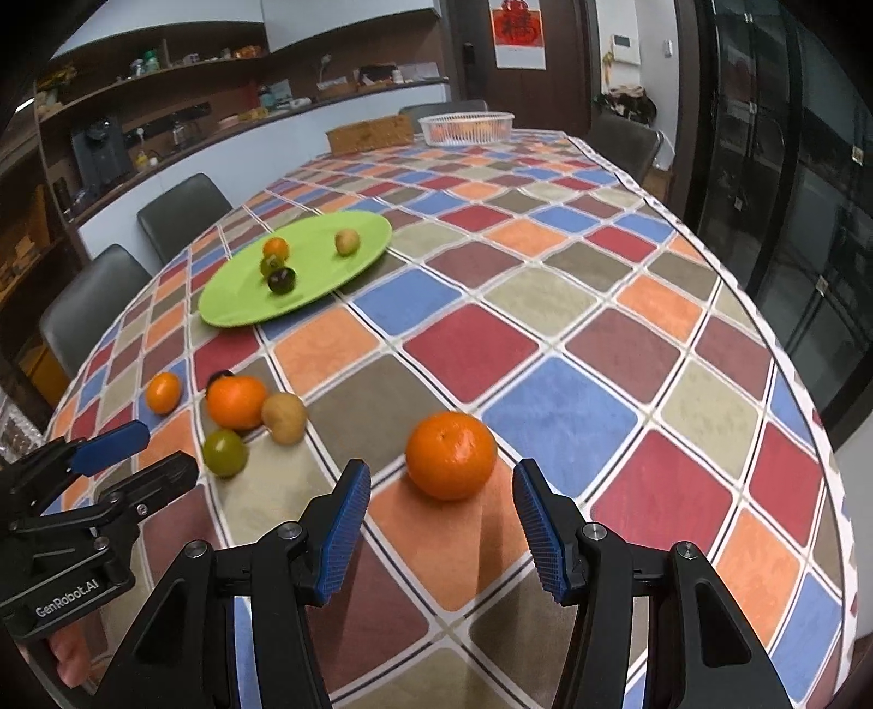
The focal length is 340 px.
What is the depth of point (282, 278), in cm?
26.5
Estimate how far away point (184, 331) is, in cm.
28.1
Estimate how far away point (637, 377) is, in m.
0.180
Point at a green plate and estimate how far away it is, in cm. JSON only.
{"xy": [328, 283], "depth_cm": 25.5}
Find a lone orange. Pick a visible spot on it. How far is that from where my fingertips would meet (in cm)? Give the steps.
Where the fingertips would meet: pixel (444, 468), depth ≈ 12.9 cm
Lone orange: pixel (450, 455), depth ≈ 13.0 cm
Ahead = object depth - fingertip depth = 13.0 - 12.9 = 0.1 cm
Right of the fingertips ≈ 0.3 cm
Down from the fingertips ≈ -0.5 cm
Total distance = sqrt(ahead^2 + right^2 + down^2) = sqrt(0.1^2 + 0.3^2 + (-0.5)^2) = 0.6 cm
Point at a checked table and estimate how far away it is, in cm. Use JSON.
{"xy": [599, 338], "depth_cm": 20.5}
